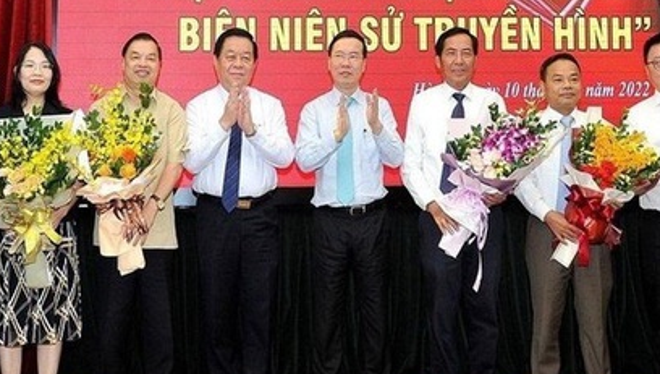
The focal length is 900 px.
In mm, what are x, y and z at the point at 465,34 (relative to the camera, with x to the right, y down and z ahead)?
(550, -619, 3640)

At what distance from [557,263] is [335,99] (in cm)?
112

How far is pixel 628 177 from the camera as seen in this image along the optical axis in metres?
3.32

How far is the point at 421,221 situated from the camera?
11.9 feet

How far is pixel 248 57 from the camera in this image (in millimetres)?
3536

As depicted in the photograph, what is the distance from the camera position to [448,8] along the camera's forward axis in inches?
172

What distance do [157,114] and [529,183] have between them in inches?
59.5

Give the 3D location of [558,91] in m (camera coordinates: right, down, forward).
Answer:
(0.94, -0.39, 3.68)

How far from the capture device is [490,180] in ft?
10.9

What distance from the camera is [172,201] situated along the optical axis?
3.57 m

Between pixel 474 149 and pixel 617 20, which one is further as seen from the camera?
pixel 617 20

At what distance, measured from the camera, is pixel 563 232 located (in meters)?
3.48

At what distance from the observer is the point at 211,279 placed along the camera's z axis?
355 cm

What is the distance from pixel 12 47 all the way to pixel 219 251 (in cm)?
160

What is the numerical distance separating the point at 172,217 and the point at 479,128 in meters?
1.24

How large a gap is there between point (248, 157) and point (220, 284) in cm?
51

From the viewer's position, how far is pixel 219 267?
140 inches

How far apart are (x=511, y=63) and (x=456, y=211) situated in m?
1.23

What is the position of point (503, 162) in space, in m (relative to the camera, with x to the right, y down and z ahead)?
(0.64, -0.09, 3.28)

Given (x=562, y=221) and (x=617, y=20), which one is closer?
(x=562, y=221)

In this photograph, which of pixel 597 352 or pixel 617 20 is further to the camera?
pixel 617 20
